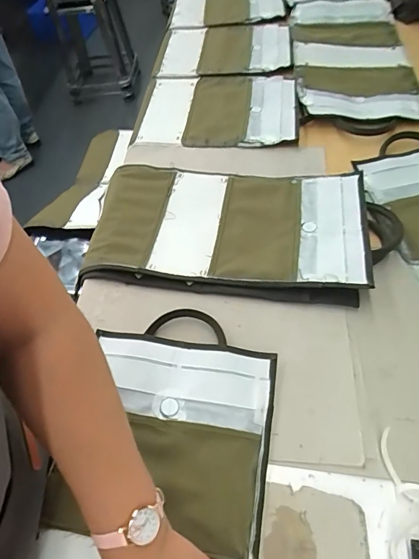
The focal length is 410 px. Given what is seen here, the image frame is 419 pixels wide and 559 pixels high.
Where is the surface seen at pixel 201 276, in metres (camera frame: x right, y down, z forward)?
(-0.012, -0.005, 0.580)

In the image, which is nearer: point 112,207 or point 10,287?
point 10,287

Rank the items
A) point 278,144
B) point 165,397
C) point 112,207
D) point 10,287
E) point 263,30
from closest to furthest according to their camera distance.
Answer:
point 10,287, point 165,397, point 112,207, point 278,144, point 263,30

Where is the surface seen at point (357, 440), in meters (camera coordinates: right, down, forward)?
(0.161, 0.176, 0.449)

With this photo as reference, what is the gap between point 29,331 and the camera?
11.19 inches

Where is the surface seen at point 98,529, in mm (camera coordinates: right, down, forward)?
(-87, 195, 323)

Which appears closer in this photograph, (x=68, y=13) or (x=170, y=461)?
(x=170, y=461)

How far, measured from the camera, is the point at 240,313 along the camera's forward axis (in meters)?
0.550

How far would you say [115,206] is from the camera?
0.685 m

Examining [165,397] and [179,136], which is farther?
[179,136]

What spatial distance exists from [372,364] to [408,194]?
12.57 inches

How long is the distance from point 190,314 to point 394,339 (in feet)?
0.851

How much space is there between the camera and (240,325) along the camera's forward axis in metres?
0.540

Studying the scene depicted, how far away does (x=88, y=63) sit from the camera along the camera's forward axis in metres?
2.540

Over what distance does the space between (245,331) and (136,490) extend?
0.257 m

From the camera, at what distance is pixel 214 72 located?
0.970 meters

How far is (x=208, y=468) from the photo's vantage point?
426 mm

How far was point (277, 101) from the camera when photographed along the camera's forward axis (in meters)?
0.845

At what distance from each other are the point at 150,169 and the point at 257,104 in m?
0.293

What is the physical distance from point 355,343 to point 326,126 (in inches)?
18.42

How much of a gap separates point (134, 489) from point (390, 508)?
256 mm

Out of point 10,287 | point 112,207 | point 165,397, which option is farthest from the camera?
point 112,207

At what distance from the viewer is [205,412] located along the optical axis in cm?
46.6
